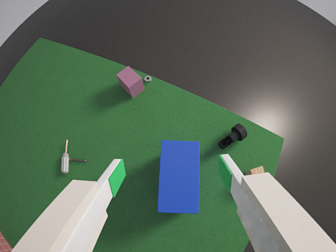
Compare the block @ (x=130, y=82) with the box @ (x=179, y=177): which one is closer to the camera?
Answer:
box
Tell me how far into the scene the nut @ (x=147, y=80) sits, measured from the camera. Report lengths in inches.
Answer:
17.2
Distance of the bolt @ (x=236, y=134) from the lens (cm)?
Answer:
35.1
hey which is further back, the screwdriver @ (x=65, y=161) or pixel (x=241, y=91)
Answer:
pixel (x=241, y=91)
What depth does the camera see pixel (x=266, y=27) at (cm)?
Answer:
175.8
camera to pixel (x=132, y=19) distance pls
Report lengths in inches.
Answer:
72.6
